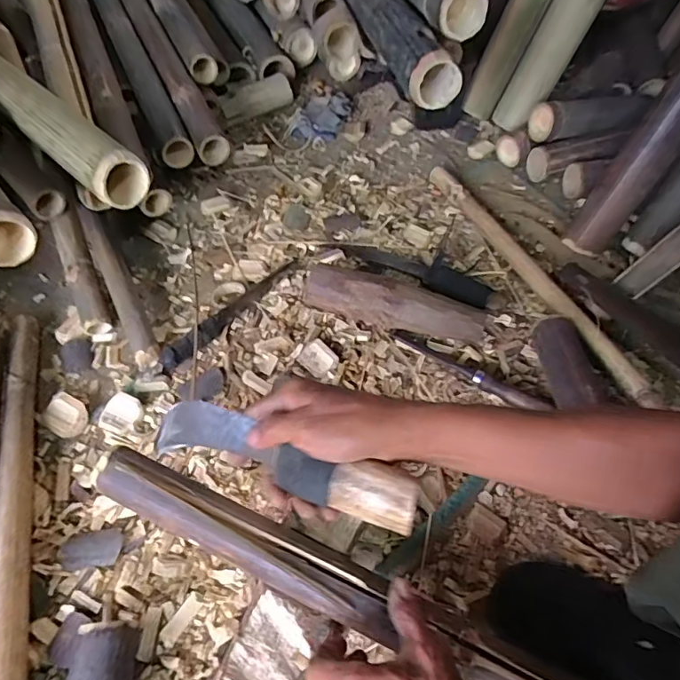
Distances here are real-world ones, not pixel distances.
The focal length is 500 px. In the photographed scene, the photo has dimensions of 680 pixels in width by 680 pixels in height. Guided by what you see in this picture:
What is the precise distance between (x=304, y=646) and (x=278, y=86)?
93.2 centimetres

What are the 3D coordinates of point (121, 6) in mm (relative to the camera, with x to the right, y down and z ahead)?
(-423, -641, 1000)

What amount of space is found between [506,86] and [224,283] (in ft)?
2.169

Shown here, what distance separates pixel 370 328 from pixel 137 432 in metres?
0.344

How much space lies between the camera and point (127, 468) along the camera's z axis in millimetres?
486

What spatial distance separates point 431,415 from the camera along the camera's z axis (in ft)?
1.180

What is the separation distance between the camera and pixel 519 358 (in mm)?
700

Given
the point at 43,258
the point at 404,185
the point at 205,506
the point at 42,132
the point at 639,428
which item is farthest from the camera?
the point at 404,185

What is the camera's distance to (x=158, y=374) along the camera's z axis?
68.2 centimetres

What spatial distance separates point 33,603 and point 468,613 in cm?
46.6

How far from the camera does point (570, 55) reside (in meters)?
0.983

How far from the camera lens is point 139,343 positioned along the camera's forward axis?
2.267 feet

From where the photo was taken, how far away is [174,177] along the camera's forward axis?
92.0 centimetres

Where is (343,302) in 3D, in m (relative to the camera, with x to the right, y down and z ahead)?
(0.004, -0.050, 0.702)

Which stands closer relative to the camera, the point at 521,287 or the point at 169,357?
the point at 169,357

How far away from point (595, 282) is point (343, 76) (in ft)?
2.307

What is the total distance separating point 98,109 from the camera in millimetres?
816

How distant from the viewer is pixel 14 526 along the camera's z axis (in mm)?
538

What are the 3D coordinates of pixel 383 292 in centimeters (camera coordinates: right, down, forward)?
(5.9, -6.3, 68.8)

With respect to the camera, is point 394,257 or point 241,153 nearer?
point 394,257

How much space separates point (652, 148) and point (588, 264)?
0.551 ft

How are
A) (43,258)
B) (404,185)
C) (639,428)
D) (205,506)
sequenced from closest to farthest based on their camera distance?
1. (639,428)
2. (205,506)
3. (43,258)
4. (404,185)

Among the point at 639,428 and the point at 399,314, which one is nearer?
the point at 639,428
